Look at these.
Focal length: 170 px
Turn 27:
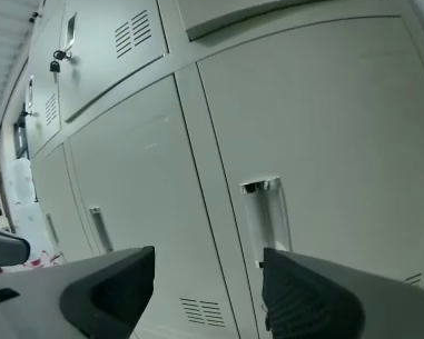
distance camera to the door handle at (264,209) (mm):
174
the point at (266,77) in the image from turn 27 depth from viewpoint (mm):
155
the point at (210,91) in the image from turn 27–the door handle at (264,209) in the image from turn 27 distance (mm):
141
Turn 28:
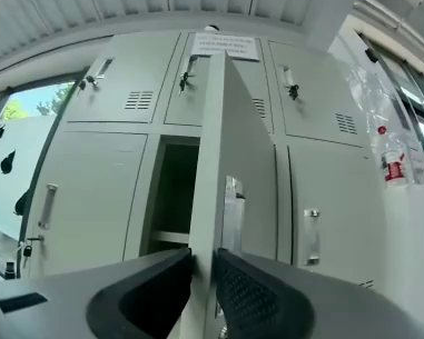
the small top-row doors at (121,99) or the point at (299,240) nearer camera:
point at (299,240)
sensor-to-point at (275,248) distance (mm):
289
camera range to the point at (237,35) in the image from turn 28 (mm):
528
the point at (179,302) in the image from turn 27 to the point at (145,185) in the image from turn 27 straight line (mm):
203
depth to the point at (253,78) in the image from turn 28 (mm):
446
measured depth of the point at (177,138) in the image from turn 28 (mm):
376
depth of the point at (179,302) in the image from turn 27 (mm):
235
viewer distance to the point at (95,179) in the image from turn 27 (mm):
256
